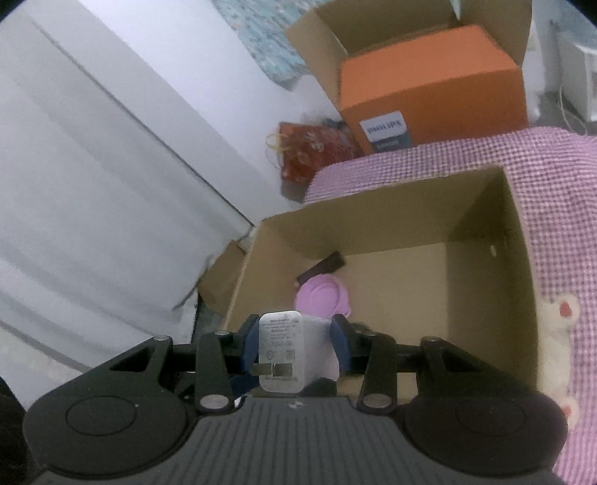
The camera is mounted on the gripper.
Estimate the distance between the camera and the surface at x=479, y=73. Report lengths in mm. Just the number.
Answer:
357
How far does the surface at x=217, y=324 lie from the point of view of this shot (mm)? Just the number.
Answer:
1183
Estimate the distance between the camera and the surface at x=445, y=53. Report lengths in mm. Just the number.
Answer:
414
